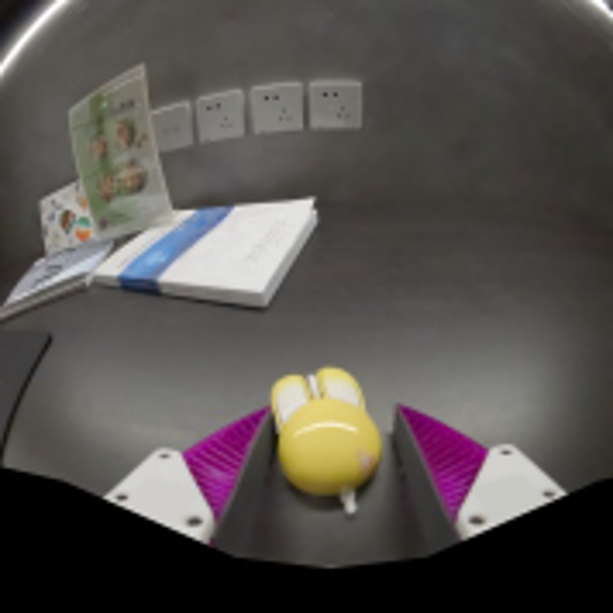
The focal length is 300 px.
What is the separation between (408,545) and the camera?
0.121 m

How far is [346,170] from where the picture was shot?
1.637 feet

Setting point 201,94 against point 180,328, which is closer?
point 180,328

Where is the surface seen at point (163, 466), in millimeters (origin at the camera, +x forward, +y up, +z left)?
(91, -60, 55)

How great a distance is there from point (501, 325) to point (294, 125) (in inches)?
17.39

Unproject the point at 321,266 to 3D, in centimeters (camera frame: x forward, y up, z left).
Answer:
(36.8, 4.9, -1.9)

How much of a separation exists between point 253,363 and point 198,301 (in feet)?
0.399

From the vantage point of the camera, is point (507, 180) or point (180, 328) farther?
point (507, 180)

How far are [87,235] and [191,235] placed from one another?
0.358m

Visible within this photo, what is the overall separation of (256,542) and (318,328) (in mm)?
192

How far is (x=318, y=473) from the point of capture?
0.138 meters

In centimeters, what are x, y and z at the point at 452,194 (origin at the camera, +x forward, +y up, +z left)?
(50.8, 21.8, -28.2)

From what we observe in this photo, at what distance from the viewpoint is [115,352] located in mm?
266

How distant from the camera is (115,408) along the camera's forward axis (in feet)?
0.692

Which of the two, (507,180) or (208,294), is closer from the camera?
(208,294)

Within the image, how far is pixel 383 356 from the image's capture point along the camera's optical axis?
0.245 m

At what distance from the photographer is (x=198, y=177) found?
20.19 inches

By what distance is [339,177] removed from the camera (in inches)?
20.01

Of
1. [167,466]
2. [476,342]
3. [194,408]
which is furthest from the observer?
[476,342]

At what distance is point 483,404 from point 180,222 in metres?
0.496

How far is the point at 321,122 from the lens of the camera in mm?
445

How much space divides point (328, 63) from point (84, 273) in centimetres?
52.9

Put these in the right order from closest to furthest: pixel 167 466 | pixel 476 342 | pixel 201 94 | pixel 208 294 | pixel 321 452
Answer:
pixel 167 466
pixel 321 452
pixel 476 342
pixel 208 294
pixel 201 94
